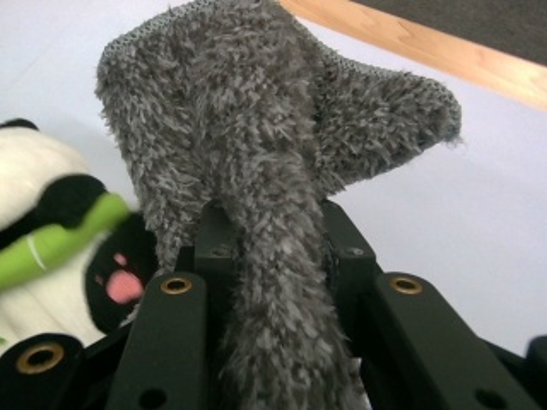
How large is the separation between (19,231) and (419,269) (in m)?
0.247

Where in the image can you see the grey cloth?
(262, 128)

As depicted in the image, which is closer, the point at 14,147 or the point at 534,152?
the point at 14,147

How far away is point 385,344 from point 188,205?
0.059 meters

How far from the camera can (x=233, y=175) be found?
0.302 feet

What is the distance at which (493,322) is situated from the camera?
0.244 meters

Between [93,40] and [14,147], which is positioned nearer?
[14,147]

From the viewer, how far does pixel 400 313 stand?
2.57 inches

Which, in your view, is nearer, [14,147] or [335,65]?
[335,65]

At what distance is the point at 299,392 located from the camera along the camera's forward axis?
66 millimetres

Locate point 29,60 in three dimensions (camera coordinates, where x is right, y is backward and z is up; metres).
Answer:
(-0.254, -0.363, 0.151)

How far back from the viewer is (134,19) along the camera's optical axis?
38.0 centimetres

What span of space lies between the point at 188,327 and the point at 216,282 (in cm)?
1.8

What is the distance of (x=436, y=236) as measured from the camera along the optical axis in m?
0.269

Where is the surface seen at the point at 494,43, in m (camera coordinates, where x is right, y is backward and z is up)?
(0.674, -1.200, 0.496)

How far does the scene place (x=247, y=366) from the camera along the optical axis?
7.0 centimetres

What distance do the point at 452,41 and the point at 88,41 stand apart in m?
0.364

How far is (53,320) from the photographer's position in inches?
6.35
